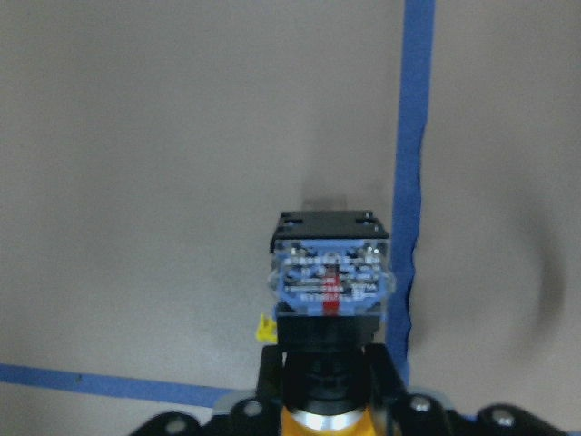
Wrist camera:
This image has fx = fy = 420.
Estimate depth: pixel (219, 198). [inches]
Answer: 6.5 in
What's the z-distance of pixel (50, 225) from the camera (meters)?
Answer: 0.181 m
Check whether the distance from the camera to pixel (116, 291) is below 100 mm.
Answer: no
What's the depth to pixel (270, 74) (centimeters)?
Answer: 15.5 cm
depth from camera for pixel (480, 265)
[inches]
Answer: 5.9 in
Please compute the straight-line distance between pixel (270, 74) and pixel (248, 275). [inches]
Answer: 3.0 in
